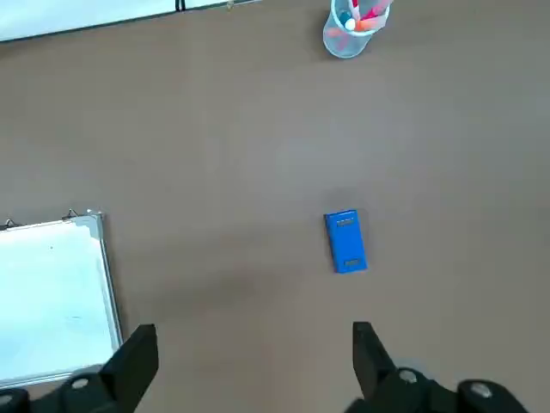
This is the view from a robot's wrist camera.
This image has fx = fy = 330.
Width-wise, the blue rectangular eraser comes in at 56 millimetres.
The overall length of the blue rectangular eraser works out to 109 millimetres.
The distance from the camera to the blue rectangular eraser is 585 millimetres.
